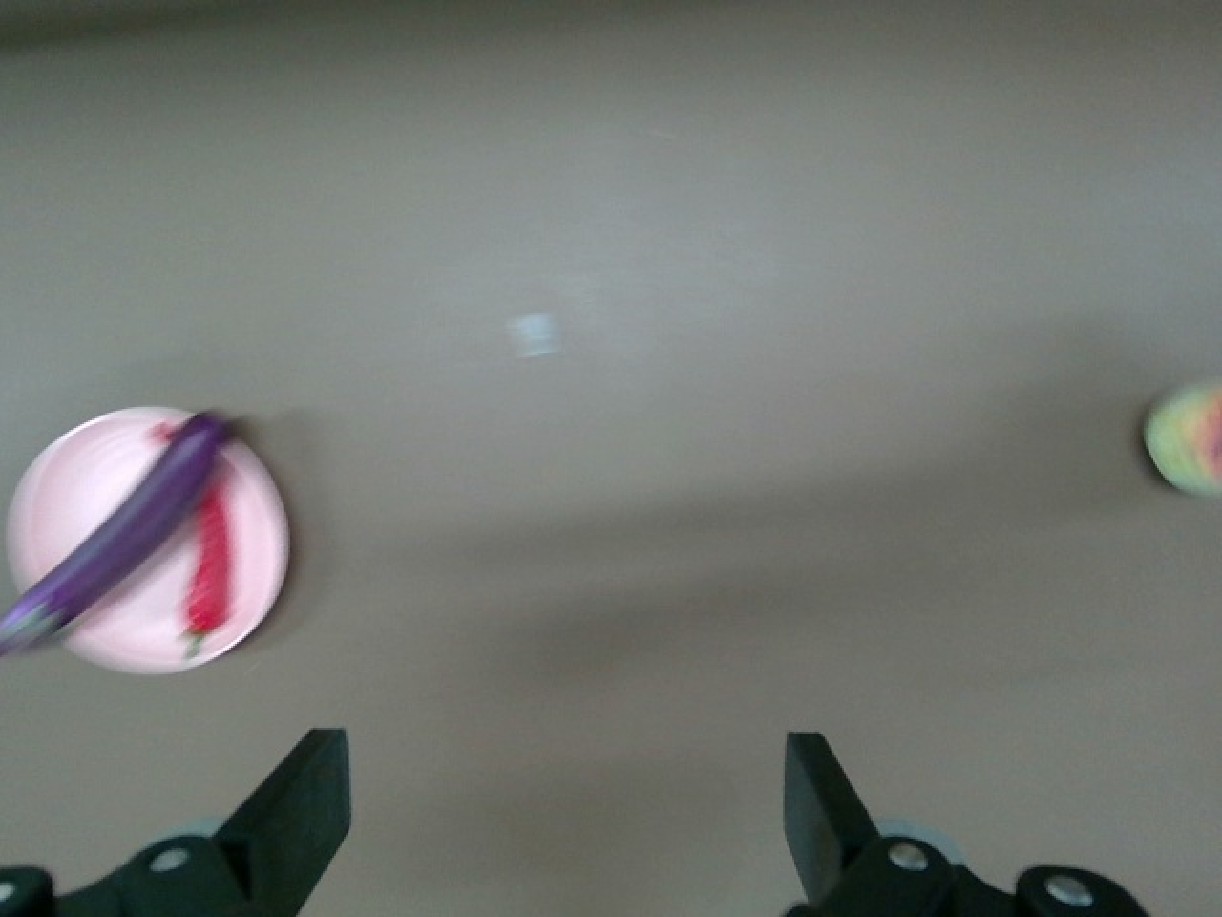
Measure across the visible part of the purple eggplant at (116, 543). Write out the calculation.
Actual size ≈ 23.1 cm
Edge pixels: (16, 650), (226, 426)
Apparent size = sqrt((226 - 16)^2 + (650 - 426)^2) = 307 px
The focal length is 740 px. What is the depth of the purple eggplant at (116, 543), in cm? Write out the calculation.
Depth = focal length * actual size / apparent size = 740 * 23.1 / 307 = 55.7 cm
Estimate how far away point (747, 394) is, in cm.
56.1
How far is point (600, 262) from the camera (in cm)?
55.0
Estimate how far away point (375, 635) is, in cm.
58.7
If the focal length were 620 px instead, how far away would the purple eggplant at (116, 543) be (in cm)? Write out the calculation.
Depth = focal length * actual size / apparent size = 620 * 23.1 / 307 = 46.7 cm
